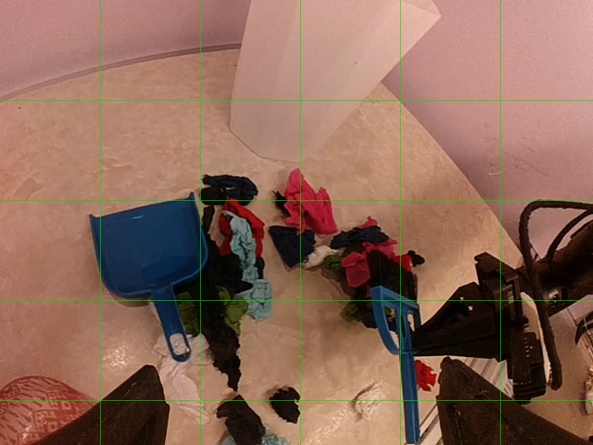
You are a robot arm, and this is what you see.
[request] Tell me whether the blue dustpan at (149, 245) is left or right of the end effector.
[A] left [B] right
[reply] A
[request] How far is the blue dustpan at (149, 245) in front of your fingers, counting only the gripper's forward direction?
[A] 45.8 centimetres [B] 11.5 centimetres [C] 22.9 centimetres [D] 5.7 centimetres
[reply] C
